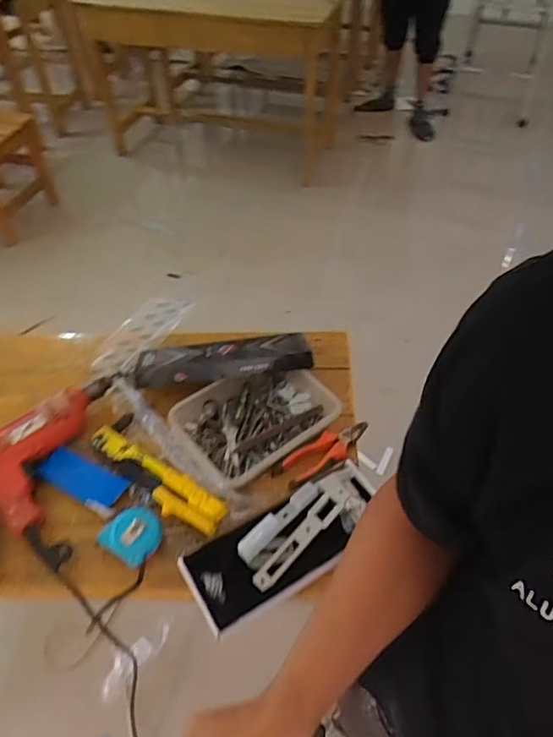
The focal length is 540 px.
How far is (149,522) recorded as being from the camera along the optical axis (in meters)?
0.71

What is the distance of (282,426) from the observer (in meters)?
0.82

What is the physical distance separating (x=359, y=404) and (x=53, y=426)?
1083 millimetres

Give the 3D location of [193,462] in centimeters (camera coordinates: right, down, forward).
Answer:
(-12.1, 13.7, 77.6)

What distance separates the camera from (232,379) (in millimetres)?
849

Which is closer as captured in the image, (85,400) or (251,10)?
(85,400)

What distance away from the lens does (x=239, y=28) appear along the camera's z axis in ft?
7.96

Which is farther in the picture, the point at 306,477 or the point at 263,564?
the point at 306,477

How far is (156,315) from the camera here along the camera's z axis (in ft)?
3.24

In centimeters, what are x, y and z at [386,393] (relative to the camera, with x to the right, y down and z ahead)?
(35.6, 8.1, 172.8)

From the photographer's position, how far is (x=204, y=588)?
672mm

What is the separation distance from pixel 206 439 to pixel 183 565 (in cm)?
19.8

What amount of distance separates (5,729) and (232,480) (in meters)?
0.92

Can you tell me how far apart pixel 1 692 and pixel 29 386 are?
757mm

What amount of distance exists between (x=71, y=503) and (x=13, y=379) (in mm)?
287

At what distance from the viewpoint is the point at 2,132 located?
2.26 m

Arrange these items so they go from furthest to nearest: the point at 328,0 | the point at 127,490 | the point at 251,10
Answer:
the point at 328,0 > the point at 251,10 > the point at 127,490

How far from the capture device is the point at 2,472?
0.76m

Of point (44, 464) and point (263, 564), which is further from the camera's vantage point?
point (44, 464)

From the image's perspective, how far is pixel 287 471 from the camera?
79.2 cm

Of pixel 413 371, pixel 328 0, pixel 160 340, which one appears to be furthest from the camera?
pixel 328 0

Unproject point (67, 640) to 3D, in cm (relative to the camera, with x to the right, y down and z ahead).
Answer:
(-49.7, 64.5, 127.1)

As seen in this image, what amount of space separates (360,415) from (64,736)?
1.12 meters
